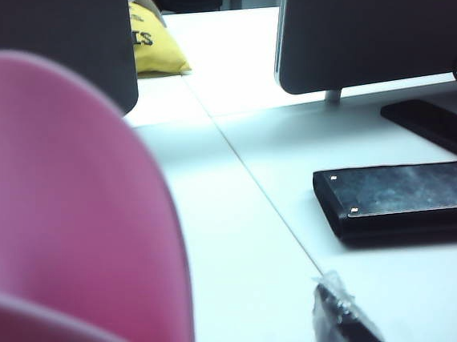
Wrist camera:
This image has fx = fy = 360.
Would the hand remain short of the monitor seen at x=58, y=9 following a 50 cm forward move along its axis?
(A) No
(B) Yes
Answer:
(A)
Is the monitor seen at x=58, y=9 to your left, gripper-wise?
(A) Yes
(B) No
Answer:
(A)
